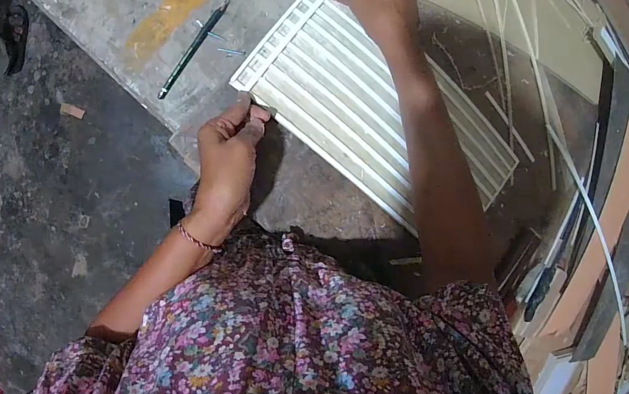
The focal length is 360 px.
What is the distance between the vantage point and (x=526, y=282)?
0.479 m

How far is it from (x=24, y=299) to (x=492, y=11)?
1988mm

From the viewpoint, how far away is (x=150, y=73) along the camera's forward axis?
388 millimetres

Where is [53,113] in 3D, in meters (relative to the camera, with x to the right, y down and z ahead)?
(-1.007, -0.323, 1.112)

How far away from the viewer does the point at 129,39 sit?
37.4 cm

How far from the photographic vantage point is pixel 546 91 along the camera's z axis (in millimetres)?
417

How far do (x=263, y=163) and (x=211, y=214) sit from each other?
0.109 metres

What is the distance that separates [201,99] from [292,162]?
138 millimetres

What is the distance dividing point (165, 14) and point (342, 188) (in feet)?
0.987

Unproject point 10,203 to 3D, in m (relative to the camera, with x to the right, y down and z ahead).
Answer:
(-1.306, 0.047, 1.162)

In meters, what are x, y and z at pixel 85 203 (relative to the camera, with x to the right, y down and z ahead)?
(-0.889, 0.034, 1.215)

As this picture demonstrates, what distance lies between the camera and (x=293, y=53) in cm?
35.7

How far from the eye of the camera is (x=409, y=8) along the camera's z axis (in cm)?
29.2

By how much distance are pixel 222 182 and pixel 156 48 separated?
225 mm

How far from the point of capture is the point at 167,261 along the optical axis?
291mm

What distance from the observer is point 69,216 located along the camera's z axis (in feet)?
3.957

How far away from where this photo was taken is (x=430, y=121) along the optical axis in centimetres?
30.8
